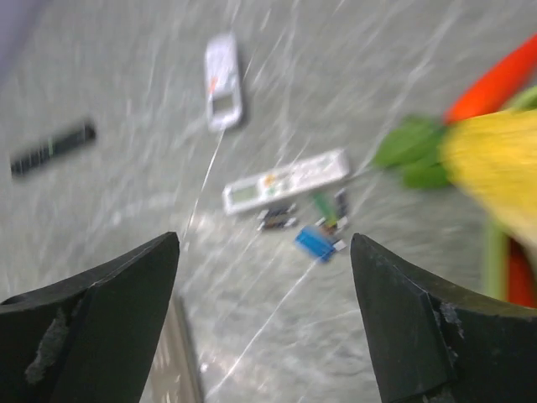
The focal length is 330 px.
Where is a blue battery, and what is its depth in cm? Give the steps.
Pixel: (310, 238)
Endpoints: (301, 232), (332, 254)
Apparent span = √((332 − 301)² + (254 − 232)²) = 38 px
True span ≈ 4.4 cm
Distance = focal length × true span / apparent span = 330 × 4.4 / 38 = 38.2 cm
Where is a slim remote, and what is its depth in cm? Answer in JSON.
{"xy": [80, 134], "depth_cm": 51.7}
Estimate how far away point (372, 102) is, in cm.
42.2
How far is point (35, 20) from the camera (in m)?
0.675
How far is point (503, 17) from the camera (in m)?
0.414
